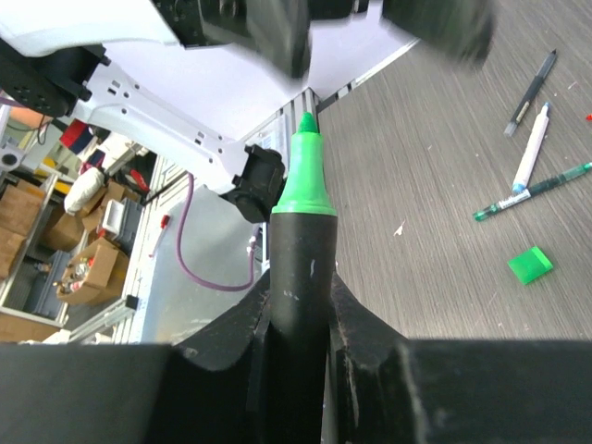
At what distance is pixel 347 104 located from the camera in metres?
0.698

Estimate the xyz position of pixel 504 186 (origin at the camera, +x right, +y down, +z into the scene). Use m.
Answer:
(0.227, -0.039, 0.427)

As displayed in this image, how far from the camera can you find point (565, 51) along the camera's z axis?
1.480 feet

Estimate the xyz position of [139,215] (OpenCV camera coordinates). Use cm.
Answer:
(-126.6, -5.5, 326.9)

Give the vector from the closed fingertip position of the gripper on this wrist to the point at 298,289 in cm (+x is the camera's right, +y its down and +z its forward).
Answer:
(-0.1, -0.4, -5.6)

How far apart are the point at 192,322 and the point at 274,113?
44.9 centimetres

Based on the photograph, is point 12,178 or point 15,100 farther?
point 12,178

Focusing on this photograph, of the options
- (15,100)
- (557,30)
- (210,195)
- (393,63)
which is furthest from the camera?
(210,195)

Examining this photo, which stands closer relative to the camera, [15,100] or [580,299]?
[580,299]

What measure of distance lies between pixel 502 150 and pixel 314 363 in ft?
1.435

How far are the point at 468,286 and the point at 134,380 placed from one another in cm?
42.1

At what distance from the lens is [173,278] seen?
32.14 inches

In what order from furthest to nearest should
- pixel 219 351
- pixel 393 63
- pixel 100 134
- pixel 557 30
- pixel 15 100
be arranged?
pixel 100 134
pixel 393 63
pixel 557 30
pixel 15 100
pixel 219 351

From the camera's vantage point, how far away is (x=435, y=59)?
0.596m

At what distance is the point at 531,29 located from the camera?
49.8 cm

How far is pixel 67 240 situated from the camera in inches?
150.38

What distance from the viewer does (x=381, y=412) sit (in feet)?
0.151

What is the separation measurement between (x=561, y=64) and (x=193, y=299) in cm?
65.3

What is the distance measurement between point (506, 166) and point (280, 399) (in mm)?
429

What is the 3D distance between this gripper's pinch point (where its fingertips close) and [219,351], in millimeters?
77

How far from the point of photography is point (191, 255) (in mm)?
816

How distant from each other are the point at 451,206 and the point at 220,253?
0.435 metres

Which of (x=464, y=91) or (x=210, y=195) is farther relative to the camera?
(x=210, y=195)

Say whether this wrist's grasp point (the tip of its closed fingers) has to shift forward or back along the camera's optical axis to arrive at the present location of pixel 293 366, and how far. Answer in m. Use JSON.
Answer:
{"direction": "back", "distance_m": 0.055}

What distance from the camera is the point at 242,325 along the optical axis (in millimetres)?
91

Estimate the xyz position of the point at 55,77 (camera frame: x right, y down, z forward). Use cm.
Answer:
(-23.5, -14.2, 39.7)

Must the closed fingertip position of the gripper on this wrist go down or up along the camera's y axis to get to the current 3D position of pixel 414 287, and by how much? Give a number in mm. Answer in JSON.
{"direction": "down", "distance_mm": 54}
